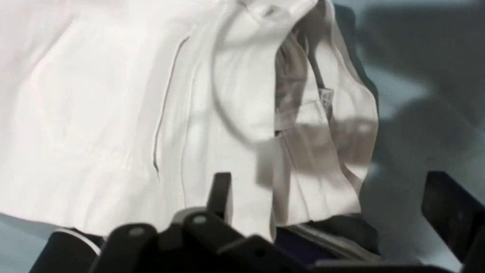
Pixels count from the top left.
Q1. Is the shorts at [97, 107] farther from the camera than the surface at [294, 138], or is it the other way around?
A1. shorts at [97, 107]

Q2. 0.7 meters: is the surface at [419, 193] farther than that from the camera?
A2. No

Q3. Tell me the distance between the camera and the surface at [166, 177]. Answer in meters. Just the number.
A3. 0.306

